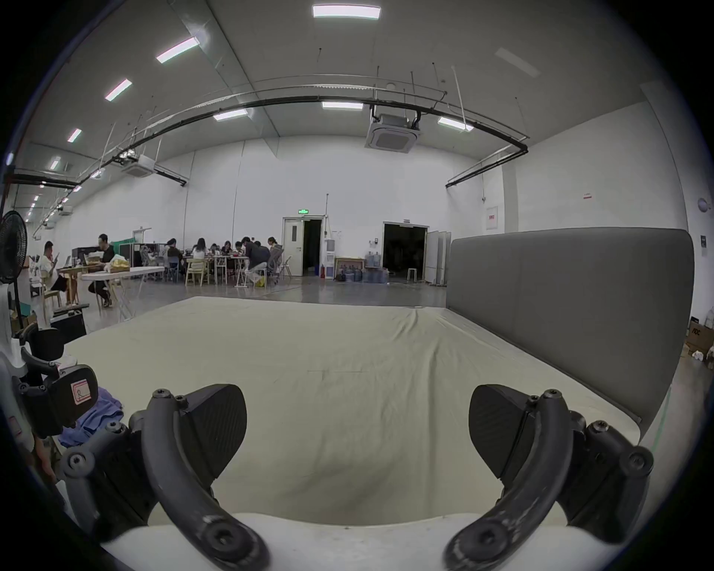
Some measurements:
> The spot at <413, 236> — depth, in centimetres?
757.1 centimetres or so.
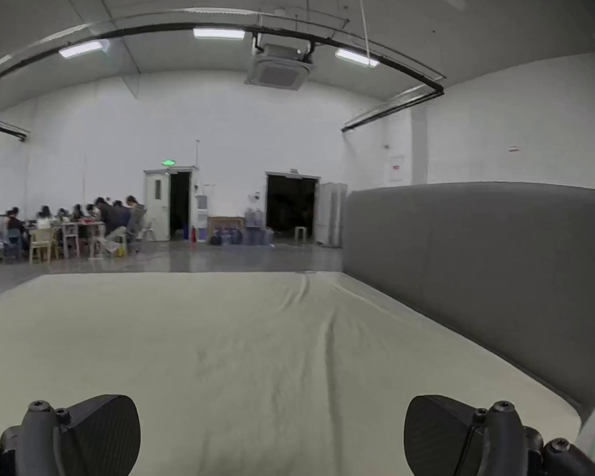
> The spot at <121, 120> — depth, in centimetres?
567.7 centimetres or so.
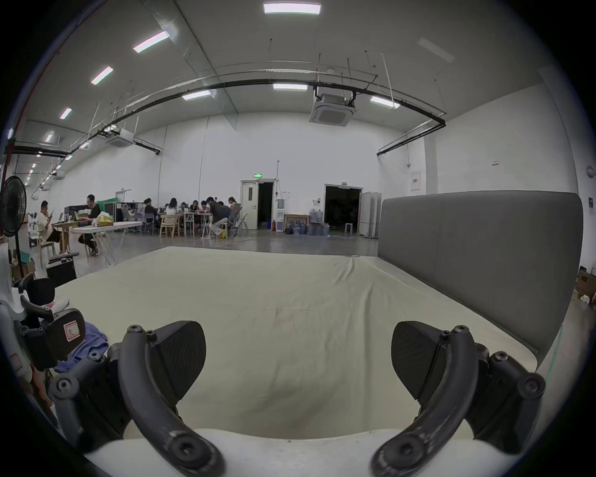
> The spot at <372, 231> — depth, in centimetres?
645.8 centimetres or so.
